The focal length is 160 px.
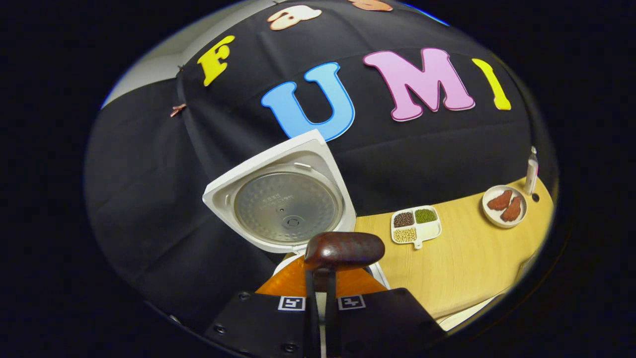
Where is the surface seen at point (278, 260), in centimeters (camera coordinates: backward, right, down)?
(-89.6, -25.6, 56.6)

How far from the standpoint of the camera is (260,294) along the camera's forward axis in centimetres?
6.0

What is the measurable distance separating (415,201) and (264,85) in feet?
2.830

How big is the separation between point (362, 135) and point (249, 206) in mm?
471

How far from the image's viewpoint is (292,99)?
532 millimetres

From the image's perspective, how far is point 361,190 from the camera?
65.7 cm

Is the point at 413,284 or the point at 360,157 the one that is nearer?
the point at 413,284

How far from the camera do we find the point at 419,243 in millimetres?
355

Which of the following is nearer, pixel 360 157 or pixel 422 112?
pixel 422 112

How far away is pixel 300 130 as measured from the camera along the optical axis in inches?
23.31

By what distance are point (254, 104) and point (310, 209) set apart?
572 mm

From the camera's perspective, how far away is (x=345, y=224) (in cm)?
29.0

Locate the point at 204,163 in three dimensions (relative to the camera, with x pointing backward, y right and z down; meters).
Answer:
(-0.742, -0.650, -0.122)

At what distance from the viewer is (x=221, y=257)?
0.678m

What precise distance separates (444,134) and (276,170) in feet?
1.908

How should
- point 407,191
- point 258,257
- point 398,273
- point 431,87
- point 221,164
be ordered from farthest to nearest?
point 258,257, point 221,164, point 407,191, point 431,87, point 398,273

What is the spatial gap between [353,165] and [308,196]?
1.306 feet

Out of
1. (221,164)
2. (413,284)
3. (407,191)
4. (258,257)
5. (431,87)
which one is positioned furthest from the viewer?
(258,257)

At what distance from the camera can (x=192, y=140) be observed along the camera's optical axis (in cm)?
68.9

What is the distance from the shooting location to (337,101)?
0.504m

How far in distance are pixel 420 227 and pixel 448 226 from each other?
10.1 centimetres

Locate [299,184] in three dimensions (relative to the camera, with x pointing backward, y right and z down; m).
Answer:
(-0.245, -0.029, 0.004)
